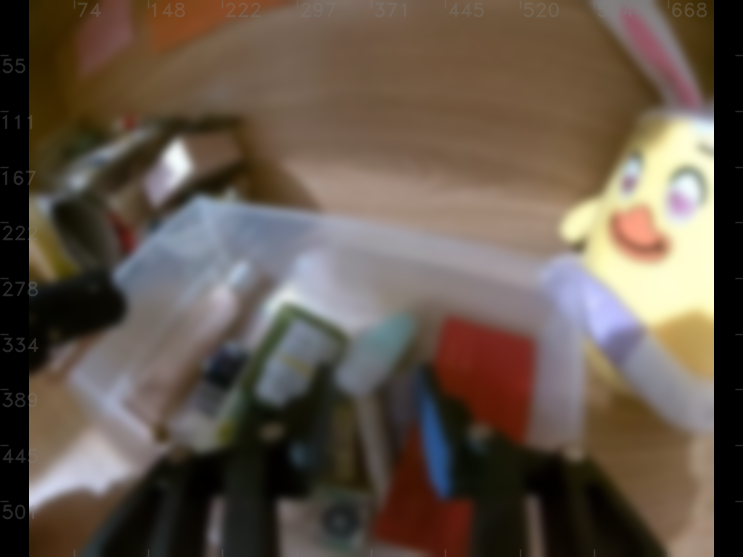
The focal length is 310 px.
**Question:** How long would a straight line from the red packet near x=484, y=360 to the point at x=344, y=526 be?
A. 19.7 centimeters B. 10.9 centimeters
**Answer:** B.

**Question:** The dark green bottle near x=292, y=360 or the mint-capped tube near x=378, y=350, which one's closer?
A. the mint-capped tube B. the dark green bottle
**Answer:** B.

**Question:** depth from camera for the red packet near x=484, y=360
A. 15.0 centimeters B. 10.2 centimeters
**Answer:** A.

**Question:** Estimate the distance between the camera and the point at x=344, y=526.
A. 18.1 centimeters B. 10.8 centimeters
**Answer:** B.

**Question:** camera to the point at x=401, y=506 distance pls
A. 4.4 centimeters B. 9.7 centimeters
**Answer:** B.

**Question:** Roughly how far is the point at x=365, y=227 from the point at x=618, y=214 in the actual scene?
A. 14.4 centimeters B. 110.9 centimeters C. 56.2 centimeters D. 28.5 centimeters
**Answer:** A.

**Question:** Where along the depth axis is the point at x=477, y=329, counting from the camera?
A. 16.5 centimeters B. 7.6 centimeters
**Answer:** A.

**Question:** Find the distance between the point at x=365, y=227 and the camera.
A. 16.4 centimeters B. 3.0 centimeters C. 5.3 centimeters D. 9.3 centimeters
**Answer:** A.

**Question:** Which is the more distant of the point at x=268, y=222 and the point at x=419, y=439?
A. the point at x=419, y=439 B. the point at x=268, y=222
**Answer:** B.

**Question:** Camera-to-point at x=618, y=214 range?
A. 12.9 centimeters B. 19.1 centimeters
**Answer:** A.

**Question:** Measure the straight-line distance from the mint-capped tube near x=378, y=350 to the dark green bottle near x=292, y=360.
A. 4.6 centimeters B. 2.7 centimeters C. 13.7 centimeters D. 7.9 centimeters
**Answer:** A.

